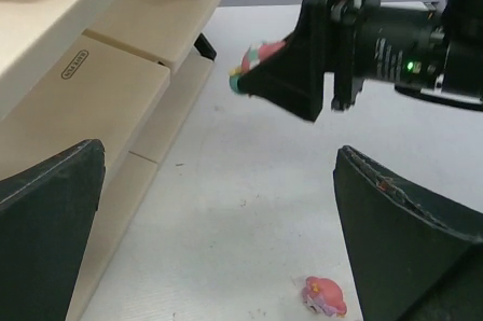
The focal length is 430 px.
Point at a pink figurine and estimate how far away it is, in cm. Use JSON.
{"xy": [323, 297], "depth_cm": 51.0}
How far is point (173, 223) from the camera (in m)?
0.585
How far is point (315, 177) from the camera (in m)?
0.680
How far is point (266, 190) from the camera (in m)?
0.647
